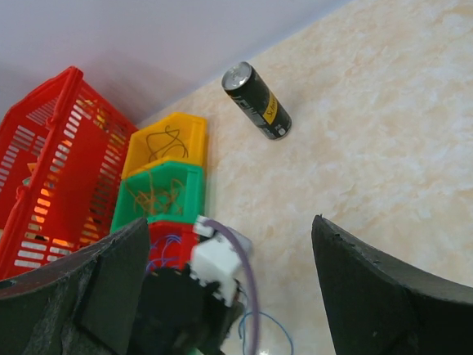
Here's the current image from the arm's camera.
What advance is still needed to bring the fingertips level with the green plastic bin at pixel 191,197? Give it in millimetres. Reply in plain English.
Only counting the approach direction, the green plastic bin at pixel 191,197 is forward of the fingertip plane by 275 millimetres.
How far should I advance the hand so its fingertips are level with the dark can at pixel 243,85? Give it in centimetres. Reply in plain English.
Depth-wise, along the approach, the dark can at pixel 243,85 lies in front of the fingers by 33.2 centimetres.
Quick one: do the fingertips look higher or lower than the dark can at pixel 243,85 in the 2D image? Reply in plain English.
The fingertips are lower in the 2D image.
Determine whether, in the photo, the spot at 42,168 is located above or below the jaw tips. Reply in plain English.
The spot at 42,168 appears above the jaw tips in the photo.
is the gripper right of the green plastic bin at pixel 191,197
Yes.
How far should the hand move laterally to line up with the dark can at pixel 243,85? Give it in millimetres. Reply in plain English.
The arm's lateral step to align the jaws with the dark can at pixel 243,85 is 12 millimetres to the right.
